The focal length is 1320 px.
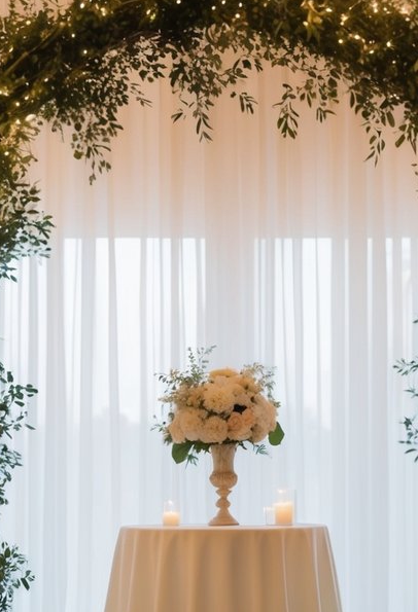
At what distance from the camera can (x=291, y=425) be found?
684 cm

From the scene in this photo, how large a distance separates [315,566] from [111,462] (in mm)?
1962

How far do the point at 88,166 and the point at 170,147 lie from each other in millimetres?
444

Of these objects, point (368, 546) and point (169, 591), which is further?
point (368, 546)

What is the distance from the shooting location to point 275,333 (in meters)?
6.91

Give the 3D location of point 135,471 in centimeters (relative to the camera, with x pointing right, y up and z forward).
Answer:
(-38, -85, 680)

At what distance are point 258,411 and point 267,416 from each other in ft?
0.14

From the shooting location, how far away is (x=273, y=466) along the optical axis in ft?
22.3

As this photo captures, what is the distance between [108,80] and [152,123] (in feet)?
6.21

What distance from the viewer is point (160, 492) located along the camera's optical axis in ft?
22.2

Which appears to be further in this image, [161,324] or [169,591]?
[161,324]

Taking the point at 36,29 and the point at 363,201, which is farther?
the point at 363,201

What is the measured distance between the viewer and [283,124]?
16.3 feet

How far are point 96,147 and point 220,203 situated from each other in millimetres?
1858

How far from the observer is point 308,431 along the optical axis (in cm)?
688

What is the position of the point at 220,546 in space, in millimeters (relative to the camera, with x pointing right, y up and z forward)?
(44, -889, 4864)

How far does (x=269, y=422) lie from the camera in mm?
5210

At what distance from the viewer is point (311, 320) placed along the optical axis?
22.7 feet

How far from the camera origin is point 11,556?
4.82m

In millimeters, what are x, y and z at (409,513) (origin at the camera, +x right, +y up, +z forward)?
(1040, -1080, 6840)

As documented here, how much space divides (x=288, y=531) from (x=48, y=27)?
2.09m
